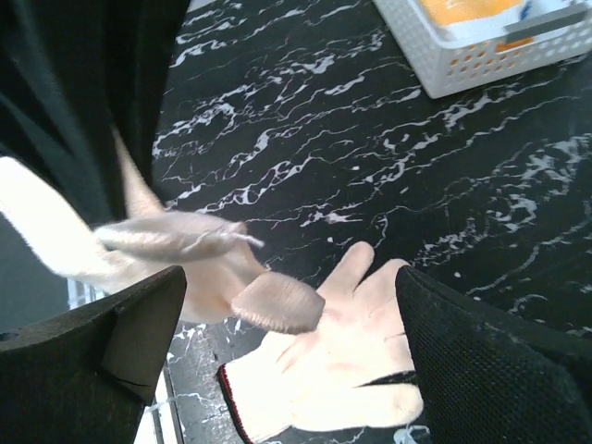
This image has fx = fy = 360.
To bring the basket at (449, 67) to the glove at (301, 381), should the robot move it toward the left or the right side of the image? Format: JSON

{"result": "left"}

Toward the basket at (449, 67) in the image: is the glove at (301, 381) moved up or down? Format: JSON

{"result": "up"}

